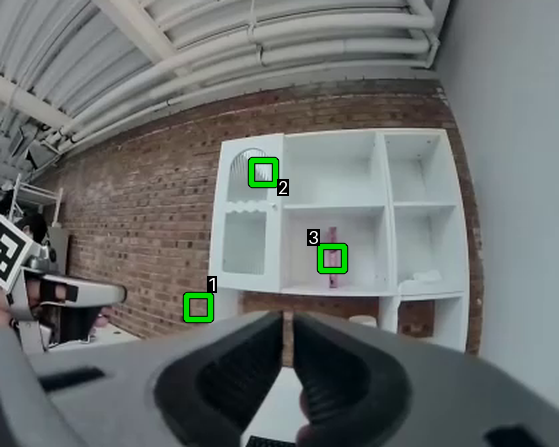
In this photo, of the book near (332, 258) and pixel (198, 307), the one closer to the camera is the book near (332, 258).
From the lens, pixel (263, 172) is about 0.808 meters away.
